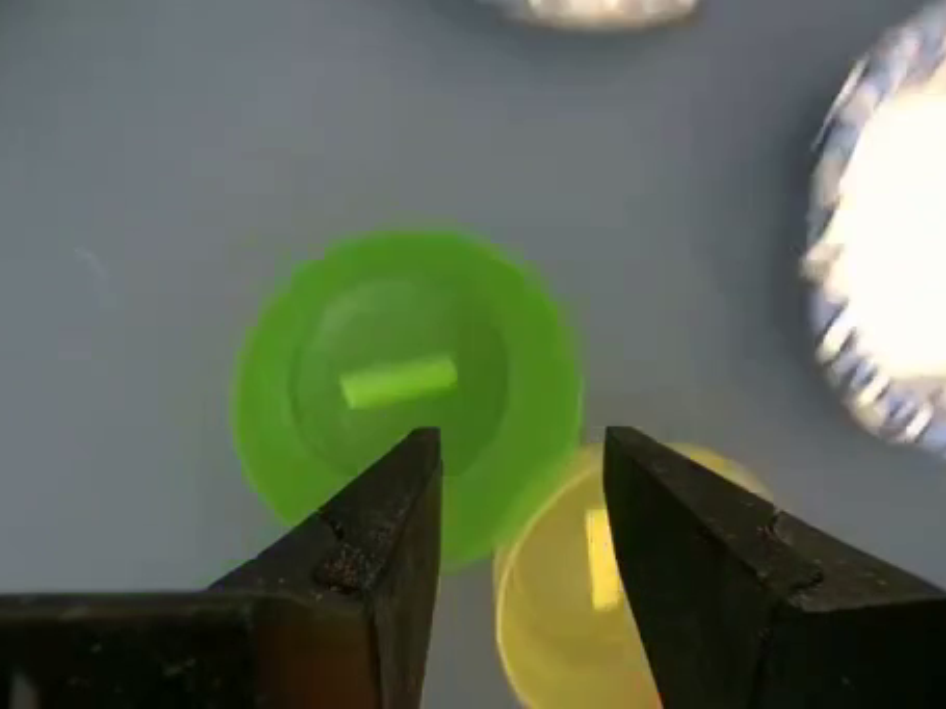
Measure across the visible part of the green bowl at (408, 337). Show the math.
Actual size: about 14.3 cm
Edge pixels: (246, 342), (576, 437)
Size in pixels = sqrt((576 - 246)^2 + (437 - 342)^2) = 343 px
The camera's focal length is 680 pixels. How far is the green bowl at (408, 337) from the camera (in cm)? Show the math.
Depth = focal length * actual size / size in pixels = 680 * 14.3 / 343 = 28.3 cm
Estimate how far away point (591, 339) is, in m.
0.291
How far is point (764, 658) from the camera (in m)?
0.062
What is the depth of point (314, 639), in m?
0.044
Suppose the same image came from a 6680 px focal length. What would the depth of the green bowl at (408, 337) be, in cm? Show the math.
Depth = focal length * actual size / size in pixels = 6680 * 14.3 / 343 = 278.5 cm
